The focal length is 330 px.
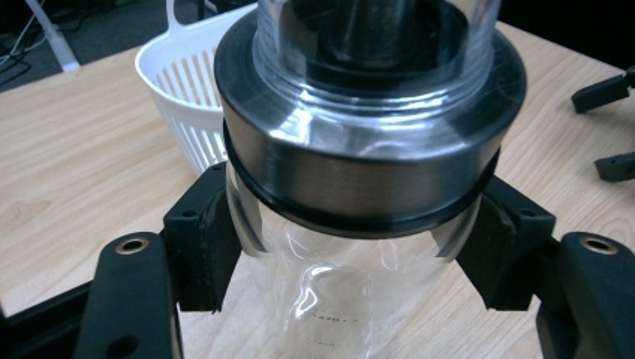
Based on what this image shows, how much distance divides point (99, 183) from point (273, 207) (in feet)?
0.871

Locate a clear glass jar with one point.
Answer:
[352, 299]

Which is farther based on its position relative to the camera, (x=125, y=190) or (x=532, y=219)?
(x=125, y=190)

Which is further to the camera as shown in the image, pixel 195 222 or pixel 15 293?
pixel 15 293

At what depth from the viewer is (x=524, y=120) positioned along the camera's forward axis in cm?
31.5

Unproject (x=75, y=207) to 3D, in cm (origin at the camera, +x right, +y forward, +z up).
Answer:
(-18.8, 25.0, -2.1)

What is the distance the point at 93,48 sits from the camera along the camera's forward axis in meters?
1.514

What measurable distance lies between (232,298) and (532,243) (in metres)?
0.180

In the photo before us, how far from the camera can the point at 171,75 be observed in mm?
225

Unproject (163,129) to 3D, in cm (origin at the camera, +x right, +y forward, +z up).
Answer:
(-14.5, 30.5, 4.8)

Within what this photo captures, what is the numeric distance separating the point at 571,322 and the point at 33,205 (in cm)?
33.0

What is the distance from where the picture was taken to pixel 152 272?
0.198 ft

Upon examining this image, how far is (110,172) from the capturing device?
272mm

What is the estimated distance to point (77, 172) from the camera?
272 mm

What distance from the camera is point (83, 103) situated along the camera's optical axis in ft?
1.078

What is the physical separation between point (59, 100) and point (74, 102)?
0.016 m

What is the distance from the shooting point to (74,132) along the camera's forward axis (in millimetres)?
303

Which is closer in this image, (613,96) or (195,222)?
(195,222)
